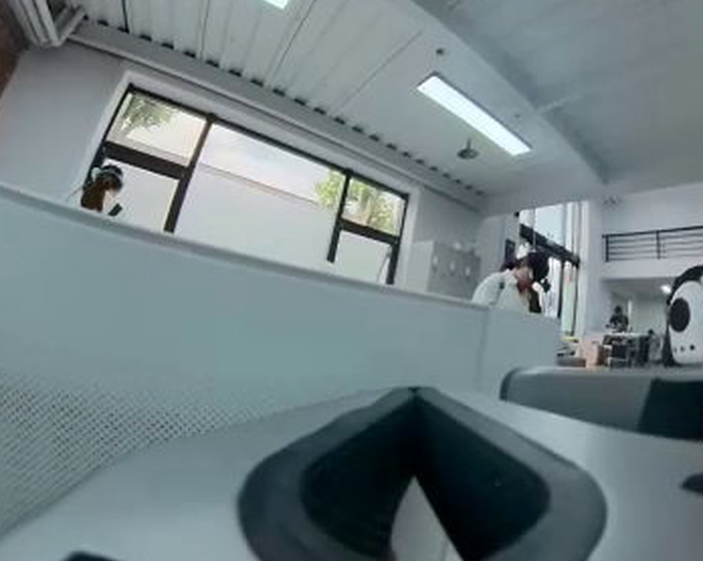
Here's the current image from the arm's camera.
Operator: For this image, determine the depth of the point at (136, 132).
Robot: Estimated at 255.0 cm.
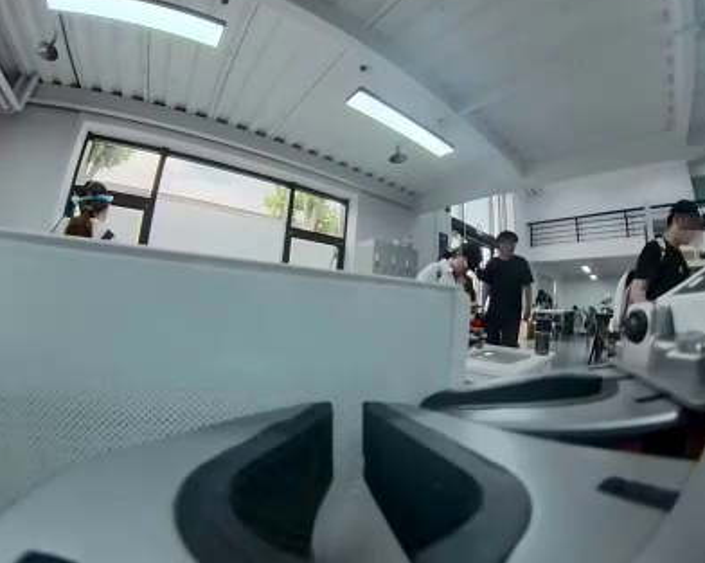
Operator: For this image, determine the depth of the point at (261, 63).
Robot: Estimated at 181.7 cm.
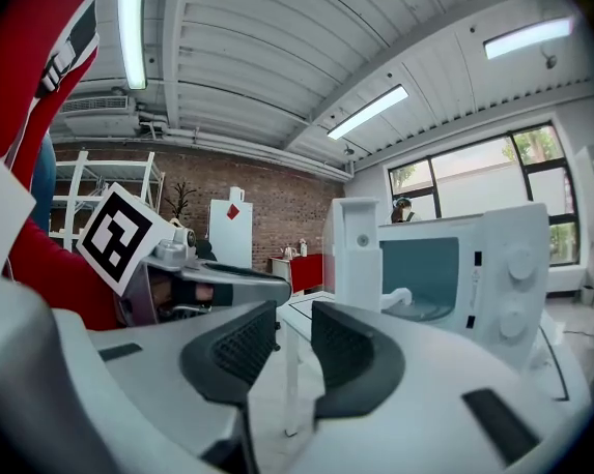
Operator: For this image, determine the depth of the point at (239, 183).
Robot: Estimated at 244.1 cm.
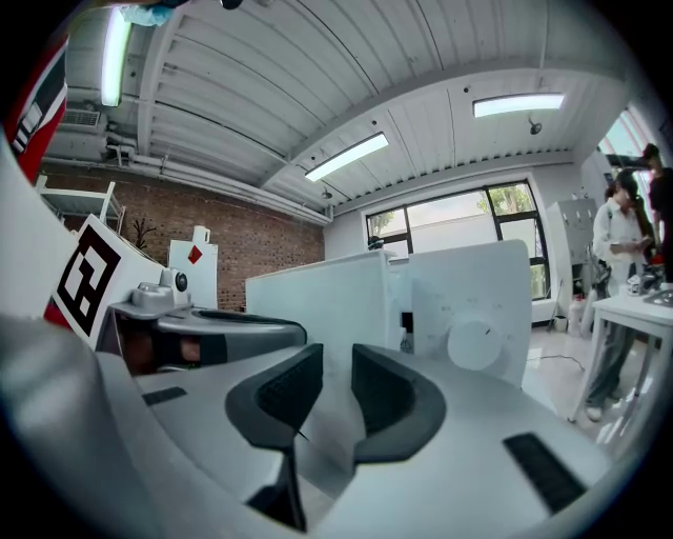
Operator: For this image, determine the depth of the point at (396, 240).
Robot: Estimated at 321.8 cm.
